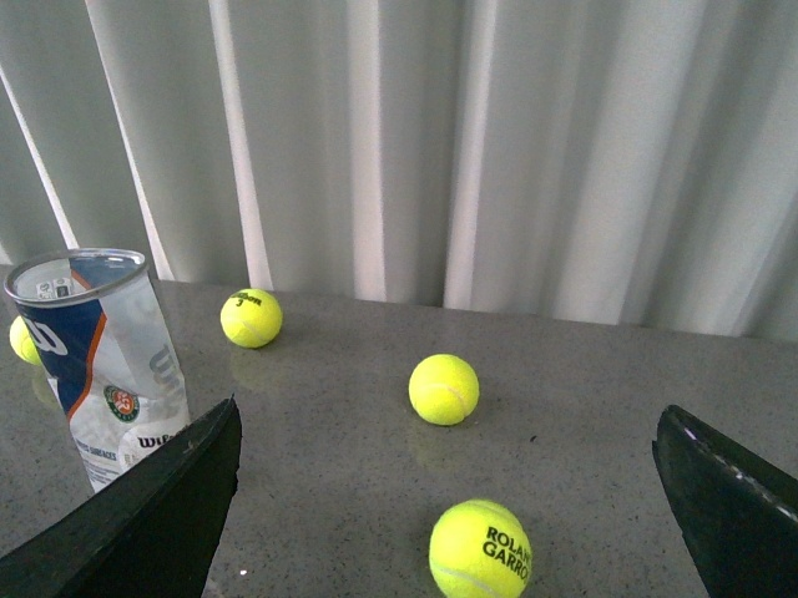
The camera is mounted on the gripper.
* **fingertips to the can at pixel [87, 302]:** 219 millimetres
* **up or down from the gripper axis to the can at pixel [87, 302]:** down
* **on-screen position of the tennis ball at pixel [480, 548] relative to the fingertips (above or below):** below
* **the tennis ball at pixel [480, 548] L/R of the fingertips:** right
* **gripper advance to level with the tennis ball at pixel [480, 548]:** 110 millimetres
